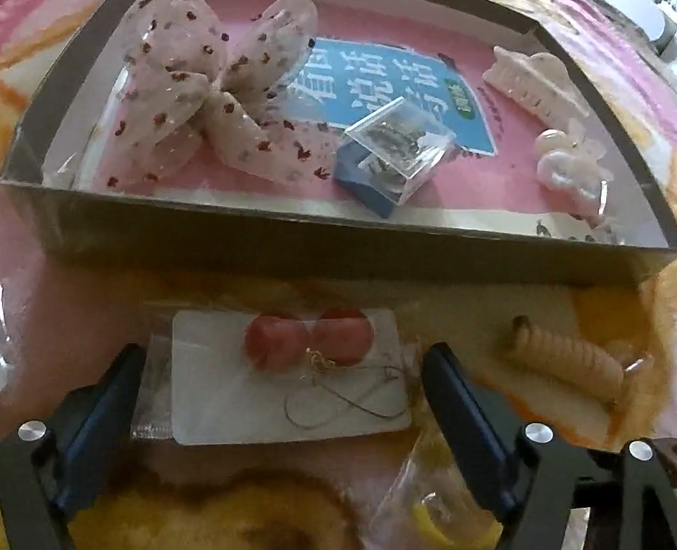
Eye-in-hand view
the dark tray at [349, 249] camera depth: 11.5 cm
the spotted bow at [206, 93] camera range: 12.7 cm
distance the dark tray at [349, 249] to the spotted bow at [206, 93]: 7.7 cm
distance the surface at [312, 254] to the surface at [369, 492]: 7.2 cm
